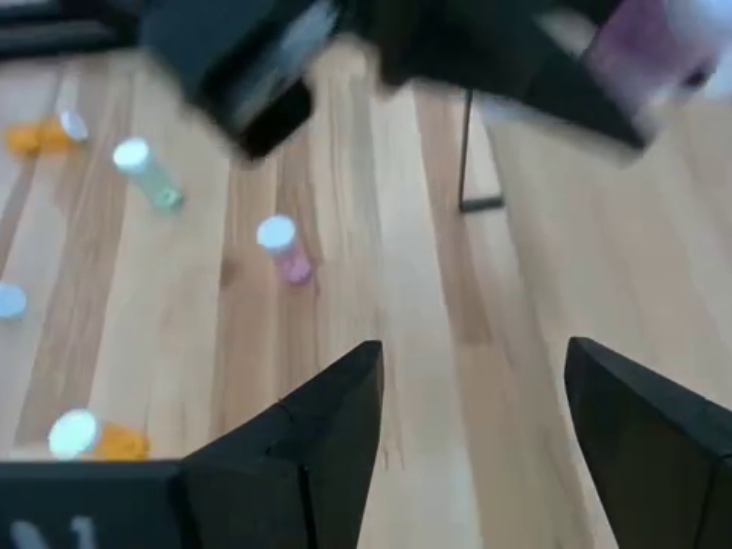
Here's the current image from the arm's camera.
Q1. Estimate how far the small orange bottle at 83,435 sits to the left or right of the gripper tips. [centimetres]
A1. About 20.7cm left, I think.

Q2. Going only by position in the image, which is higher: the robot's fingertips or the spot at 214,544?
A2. In the image, the robot's fingertips appear higher than the spot at 214,544.

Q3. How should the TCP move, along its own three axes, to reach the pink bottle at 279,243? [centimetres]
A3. Go 11.2cm left, 4.0cm down and 22.2cm forward.

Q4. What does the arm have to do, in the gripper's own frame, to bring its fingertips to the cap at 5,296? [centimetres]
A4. You'd move 32.9cm left, 8.6cm down and 23.9cm forward.

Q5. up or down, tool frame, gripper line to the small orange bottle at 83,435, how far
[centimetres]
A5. Jog 12.5cm down.

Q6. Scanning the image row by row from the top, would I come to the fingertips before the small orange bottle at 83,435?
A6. Yes.

